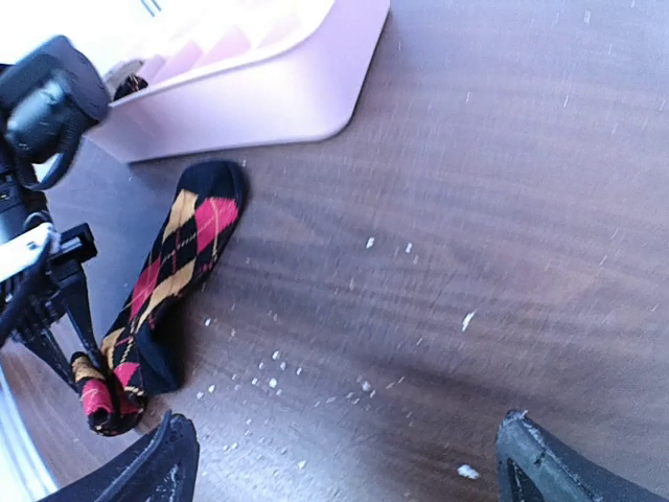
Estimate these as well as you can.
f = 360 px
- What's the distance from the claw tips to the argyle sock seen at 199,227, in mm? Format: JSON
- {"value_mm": 182}
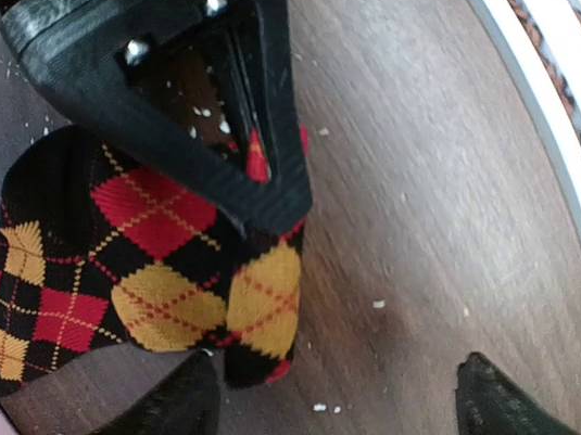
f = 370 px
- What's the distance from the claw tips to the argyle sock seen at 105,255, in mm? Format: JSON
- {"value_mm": 96}
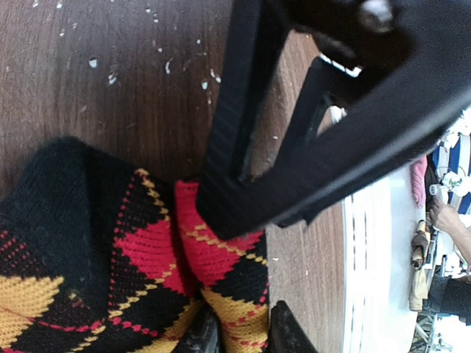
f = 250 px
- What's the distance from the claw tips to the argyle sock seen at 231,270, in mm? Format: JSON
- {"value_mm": 31}
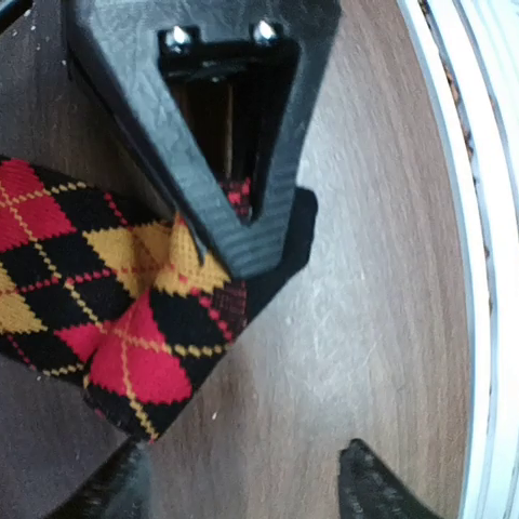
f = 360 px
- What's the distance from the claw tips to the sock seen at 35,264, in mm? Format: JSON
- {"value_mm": 97}
